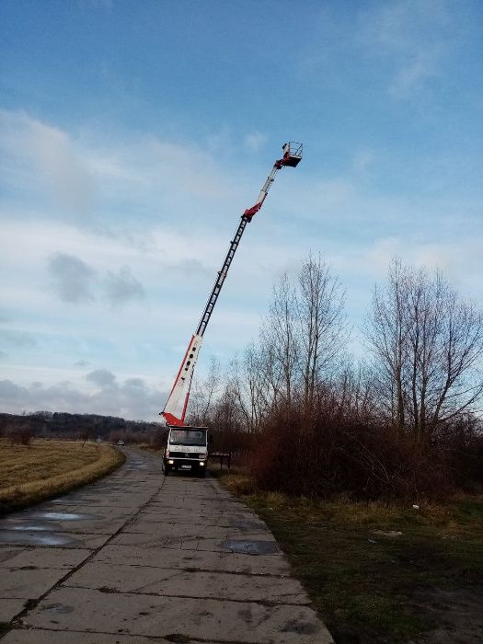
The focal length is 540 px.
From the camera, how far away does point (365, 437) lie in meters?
18.0

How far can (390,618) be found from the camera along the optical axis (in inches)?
215

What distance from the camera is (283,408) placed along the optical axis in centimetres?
2011

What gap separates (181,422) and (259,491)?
9816 millimetres

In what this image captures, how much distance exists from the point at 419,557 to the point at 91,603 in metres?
5.87

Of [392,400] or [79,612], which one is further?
[392,400]

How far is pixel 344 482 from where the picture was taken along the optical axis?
17.7 meters

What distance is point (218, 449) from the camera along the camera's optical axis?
47.8 meters

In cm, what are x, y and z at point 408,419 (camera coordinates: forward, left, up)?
(2600, -803, -468)

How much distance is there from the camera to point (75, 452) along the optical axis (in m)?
56.4

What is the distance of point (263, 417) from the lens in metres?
25.4

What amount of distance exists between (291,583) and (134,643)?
112 inches

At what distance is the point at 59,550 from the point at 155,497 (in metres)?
9.06

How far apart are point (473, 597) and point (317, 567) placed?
7.00ft

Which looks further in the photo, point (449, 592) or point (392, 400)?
point (392, 400)

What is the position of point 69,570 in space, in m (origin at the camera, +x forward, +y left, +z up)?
(6.80, 2.17, -3.14)

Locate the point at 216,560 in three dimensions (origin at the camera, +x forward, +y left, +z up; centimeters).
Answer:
(800, 37, -354)

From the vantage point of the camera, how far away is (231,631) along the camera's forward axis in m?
4.88

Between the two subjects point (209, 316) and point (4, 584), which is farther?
point (209, 316)

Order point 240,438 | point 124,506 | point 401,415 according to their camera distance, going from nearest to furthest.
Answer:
1. point 124,506
2. point 401,415
3. point 240,438

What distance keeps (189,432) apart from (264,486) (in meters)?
8.40

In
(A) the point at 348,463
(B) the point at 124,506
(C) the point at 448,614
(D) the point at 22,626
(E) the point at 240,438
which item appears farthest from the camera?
(E) the point at 240,438

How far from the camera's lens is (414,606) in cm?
602
